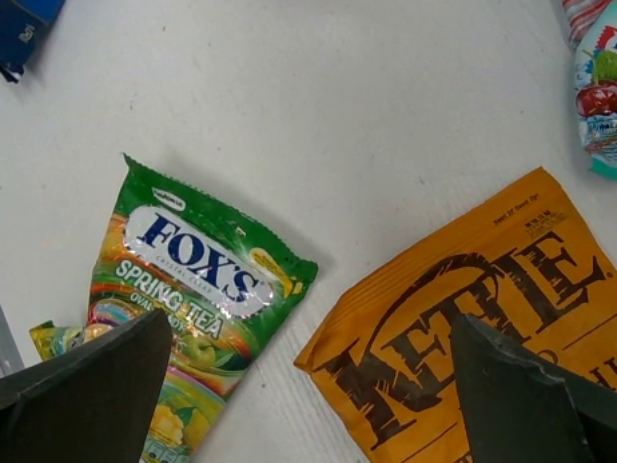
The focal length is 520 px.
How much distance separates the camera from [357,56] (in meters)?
0.328

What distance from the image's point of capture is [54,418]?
0.288 feet

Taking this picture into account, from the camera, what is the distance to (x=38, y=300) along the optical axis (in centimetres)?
37.0

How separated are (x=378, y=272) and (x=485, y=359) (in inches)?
6.27

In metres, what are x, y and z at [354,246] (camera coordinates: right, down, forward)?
(0.028, 0.009, 0.313)

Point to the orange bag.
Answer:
(558,320)

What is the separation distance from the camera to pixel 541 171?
28.8 centimetres

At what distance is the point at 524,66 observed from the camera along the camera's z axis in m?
0.300

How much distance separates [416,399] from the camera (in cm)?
24.8

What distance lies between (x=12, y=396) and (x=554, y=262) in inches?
9.43

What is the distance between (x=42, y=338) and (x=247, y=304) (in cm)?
12.9

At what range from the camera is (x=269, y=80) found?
343 mm

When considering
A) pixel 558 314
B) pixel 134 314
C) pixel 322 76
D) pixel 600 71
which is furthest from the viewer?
pixel 322 76

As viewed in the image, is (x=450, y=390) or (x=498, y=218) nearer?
(x=450, y=390)

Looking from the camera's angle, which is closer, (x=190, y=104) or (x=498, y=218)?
(x=498, y=218)

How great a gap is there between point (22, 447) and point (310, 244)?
0.811 feet

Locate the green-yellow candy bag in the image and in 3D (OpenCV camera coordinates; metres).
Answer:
(191, 300), at (-0.067, 0.040, 0.301)

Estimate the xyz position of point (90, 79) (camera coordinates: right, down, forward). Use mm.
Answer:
(-153, -107, 382)

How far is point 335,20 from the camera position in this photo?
0.336 metres
